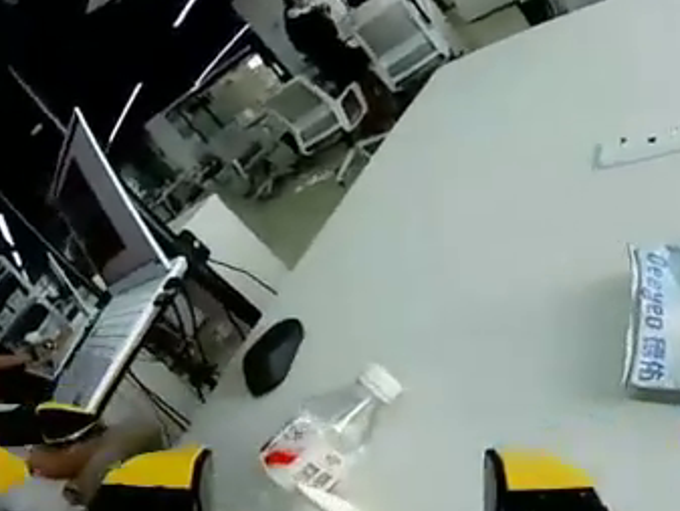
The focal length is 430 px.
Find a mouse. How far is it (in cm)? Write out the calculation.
Location: (271, 354)
Edges: (247, 382), (301, 328)
Apparent size = sqrt((301 - 247)^2 + (382 - 328)^2) = 76 px
Actual size: about 8.8 cm
Distance from the camera = focal length * actual size / apparent size = 430 * 8.8 / 76 = 49.8 cm
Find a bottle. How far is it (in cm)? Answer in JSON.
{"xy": [323, 433], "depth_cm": 28.0}
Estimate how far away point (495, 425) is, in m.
0.250
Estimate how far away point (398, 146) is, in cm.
75.3
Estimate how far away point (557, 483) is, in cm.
8.0
